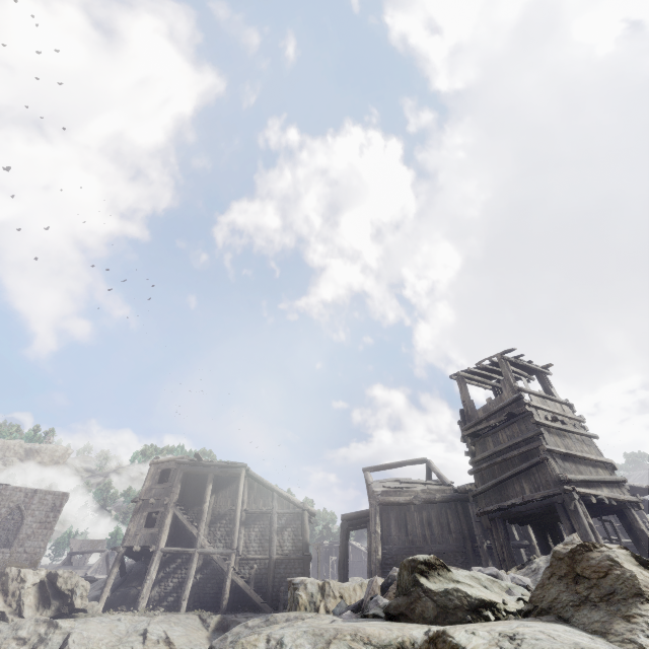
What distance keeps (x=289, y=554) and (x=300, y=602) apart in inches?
749

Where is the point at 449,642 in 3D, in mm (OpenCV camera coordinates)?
(842, 2137, 2182)

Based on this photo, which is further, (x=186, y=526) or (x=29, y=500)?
(x=29, y=500)

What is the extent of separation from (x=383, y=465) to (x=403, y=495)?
547cm

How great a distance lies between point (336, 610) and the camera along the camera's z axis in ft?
22.7

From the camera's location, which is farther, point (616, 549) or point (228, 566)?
point (228, 566)

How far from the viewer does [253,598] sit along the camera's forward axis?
65.2 feet

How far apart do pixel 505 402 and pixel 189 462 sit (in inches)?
866

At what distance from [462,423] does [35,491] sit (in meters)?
34.9

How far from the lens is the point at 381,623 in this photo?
12.0ft

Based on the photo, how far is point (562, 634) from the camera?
7.32 feet

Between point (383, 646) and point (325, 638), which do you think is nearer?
point (383, 646)

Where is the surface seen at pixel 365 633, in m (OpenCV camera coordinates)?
(0.38, 2.85, 2.99)

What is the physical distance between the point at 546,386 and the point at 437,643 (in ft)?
50.4

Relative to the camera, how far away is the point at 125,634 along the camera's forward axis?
1539 centimetres

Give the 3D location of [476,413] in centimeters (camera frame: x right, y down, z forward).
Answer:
(680, 398, 1456)

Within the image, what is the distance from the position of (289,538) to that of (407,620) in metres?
24.0

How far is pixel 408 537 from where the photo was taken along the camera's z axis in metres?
18.2

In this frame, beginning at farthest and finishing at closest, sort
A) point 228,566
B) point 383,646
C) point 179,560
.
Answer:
point 179,560
point 228,566
point 383,646

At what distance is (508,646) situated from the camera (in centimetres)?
203

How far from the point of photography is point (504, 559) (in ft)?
38.2

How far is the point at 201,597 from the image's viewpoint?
2119 centimetres

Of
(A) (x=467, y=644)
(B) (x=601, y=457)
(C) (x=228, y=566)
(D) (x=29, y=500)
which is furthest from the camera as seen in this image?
(D) (x=29, y=500)
